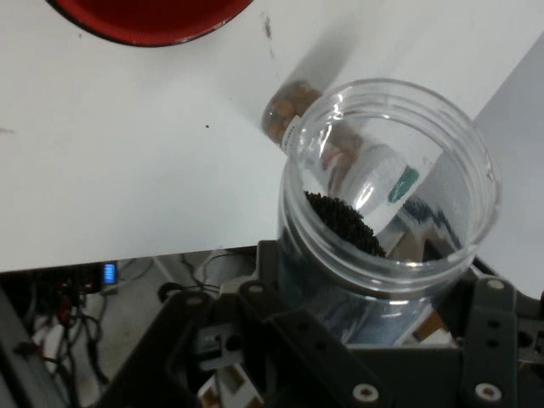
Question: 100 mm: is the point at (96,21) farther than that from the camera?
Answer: Yep

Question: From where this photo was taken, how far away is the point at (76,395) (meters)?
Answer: About 0.725 m

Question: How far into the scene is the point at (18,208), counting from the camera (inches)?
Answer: About 14.0 in

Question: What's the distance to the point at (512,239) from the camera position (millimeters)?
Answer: About 1011 mm

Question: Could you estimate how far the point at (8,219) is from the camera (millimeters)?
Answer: About 358 mm

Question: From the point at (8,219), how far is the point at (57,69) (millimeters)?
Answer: About 117 mm

